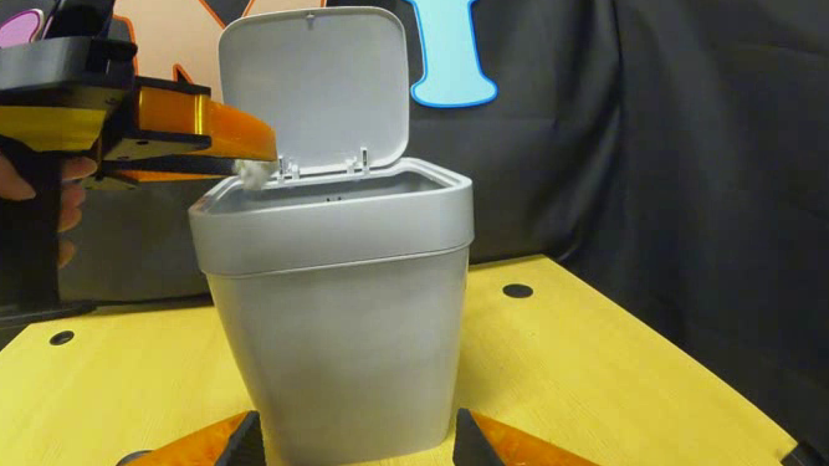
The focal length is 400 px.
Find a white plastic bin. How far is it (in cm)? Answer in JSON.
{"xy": [329, 250], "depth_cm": 24.5}
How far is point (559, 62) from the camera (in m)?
0.609
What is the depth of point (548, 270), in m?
0.733
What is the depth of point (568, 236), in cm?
77.5
